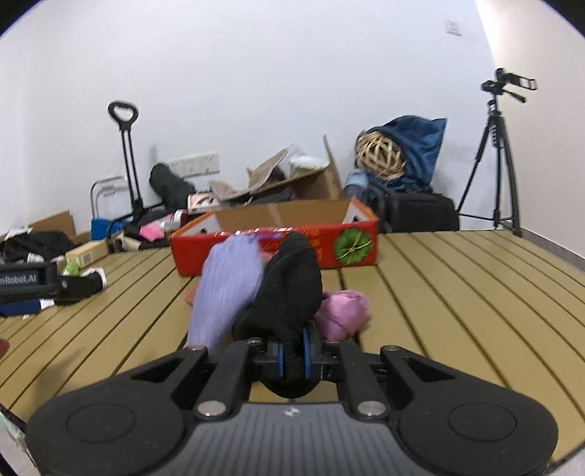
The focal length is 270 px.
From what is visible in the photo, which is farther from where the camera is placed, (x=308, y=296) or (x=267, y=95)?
(x=267, y=95)

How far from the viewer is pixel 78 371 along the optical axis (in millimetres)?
209

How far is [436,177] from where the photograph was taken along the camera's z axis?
1068 millimetres

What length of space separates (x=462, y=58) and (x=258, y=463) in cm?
154.7

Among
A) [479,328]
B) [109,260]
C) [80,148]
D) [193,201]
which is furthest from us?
[80,148]

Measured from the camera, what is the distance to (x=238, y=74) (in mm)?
953

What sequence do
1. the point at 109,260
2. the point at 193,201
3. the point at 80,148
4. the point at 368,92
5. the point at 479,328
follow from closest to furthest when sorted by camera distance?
1. the point at 479,328
2. the point at 109,260
3. the point at 193,201
4. the point at 368,92
5. the point at 80,148

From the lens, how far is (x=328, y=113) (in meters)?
1.002

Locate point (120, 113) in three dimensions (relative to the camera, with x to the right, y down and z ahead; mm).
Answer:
(-790, -686, 911)

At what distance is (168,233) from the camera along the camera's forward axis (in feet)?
2.333

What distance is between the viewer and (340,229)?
0.389 metres

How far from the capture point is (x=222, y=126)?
3.403ft

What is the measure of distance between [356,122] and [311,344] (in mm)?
1129

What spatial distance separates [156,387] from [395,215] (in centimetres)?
58.6

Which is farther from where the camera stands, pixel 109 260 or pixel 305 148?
pixel 305 148

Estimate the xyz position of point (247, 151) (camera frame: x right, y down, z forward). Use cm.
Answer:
(-19.6, -47.7, 107.4)

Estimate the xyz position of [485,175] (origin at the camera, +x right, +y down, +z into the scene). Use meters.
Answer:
(0.928, -0.431, 1.023)

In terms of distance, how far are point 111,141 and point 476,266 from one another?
1.524 m

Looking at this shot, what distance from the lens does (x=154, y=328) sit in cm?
29.3

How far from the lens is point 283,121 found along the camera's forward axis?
1023mm

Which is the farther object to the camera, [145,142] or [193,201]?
[145,142]

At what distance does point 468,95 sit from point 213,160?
1.246 m

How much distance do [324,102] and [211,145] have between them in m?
0.519
